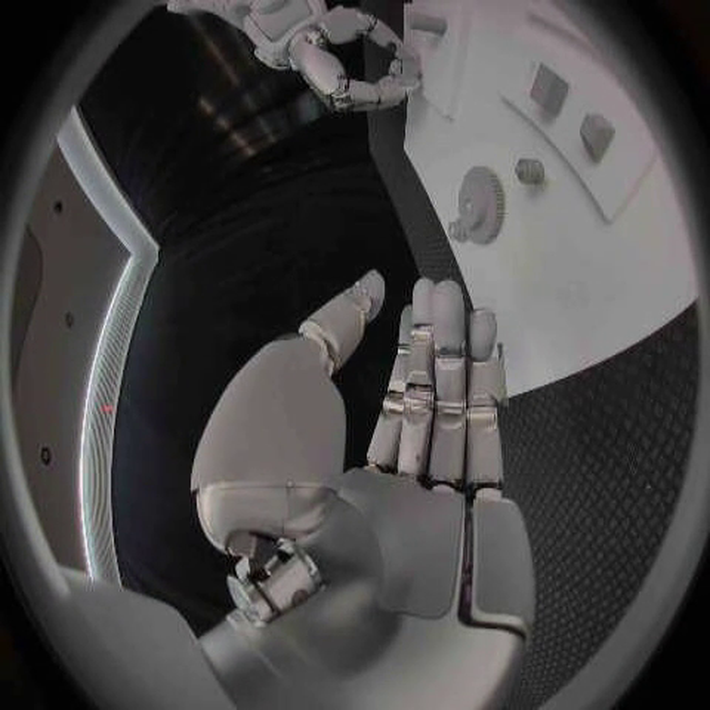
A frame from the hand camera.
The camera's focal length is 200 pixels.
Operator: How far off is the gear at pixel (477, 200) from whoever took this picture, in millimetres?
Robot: I'd say 144 millimetres.
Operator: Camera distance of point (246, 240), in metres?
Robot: It's about 1.126 metres away.
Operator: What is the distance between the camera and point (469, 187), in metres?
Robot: 0.150 metres or so.
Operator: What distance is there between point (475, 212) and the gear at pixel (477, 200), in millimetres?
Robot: ~9 millimetres
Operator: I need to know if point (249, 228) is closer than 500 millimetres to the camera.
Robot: No
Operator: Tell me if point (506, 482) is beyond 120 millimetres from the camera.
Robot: Yes
